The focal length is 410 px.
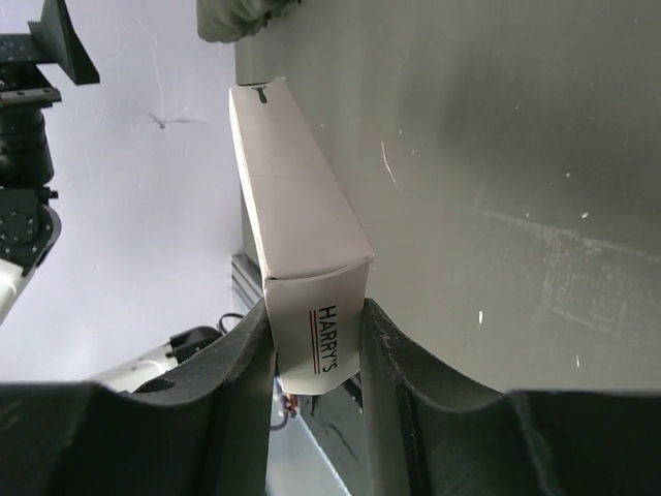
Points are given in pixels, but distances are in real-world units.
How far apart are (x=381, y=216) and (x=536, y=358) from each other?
0.16 meters

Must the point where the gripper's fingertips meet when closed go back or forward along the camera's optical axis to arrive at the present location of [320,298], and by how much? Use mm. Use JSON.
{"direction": "back", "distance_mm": 31}

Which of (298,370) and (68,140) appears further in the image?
(68,140)

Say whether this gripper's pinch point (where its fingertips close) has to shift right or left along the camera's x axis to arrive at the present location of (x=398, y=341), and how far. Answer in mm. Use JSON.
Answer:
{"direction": "right", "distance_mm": 21}

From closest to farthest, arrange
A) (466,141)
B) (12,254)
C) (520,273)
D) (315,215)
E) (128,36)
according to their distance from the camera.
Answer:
(315,215) → (520,273) → (466,141) → (12,254) → (128,36)

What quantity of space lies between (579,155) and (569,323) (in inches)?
3.19

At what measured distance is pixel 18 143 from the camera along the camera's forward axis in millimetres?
389

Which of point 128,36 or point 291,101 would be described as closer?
point 291,101

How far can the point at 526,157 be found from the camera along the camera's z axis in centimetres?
20.8

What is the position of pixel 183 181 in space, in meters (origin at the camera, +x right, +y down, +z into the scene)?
(-0.269, -0.128, 0.738)

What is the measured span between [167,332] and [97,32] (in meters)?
0.54

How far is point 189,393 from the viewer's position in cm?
6.8

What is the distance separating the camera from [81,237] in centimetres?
69.1

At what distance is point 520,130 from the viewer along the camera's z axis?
0.21m

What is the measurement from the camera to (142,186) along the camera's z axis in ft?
2.33

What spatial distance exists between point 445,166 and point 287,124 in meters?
0.12

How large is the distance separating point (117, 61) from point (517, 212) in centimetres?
67.1

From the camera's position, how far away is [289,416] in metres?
0.60

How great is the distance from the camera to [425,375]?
8.0 centimetres

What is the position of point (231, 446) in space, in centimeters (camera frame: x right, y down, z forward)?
(-1.8, 3.6, 7.4)

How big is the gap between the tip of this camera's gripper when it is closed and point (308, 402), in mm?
405

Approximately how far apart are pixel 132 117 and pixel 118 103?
2.8 centimetres

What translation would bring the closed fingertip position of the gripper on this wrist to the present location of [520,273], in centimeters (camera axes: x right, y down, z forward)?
(10.8, -0.8, 7.2)

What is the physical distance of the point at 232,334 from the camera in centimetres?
10.6

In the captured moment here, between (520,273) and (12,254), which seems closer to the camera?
(520,273)

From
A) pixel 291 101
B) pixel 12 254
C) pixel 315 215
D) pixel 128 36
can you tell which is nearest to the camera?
pixel 315 215

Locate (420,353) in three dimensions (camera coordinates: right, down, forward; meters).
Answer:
(0.021, 0.024, 0.094)
